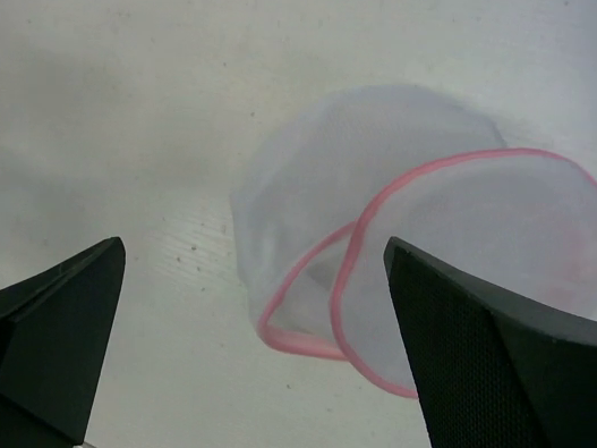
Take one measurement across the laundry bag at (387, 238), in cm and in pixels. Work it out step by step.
Actual size ≈ 23.3 cm
Opposite edges: (250, 300), (567, 158)
Apparent size = √((567 − 250)² + (300 − 158)²) = 347 px
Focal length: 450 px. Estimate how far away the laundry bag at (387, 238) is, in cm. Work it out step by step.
Depth = focal length × actual size ÷ apparent size = 450 × 23.3 ÷ 347 = 30.2 cm
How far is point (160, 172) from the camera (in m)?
0.35
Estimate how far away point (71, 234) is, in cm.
36.9
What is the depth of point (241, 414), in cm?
33.6
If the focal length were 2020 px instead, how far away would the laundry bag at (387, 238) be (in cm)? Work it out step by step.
Depth = focal length × actual size ÷ apparent size = 2020 × 23.3 ÷ 347 = 135.6 cm
